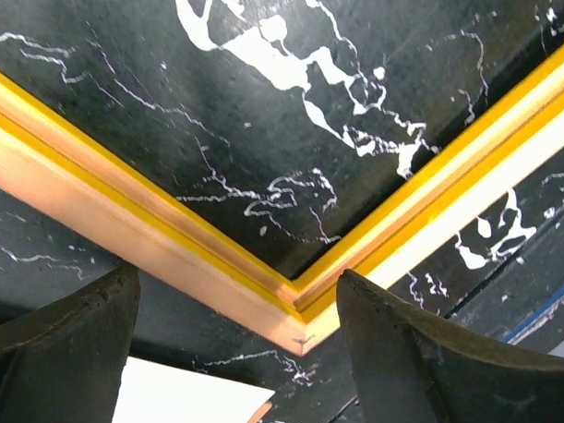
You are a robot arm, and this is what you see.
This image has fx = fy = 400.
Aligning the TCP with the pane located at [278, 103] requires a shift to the right.
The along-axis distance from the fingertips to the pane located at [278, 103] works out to 0.037 m.
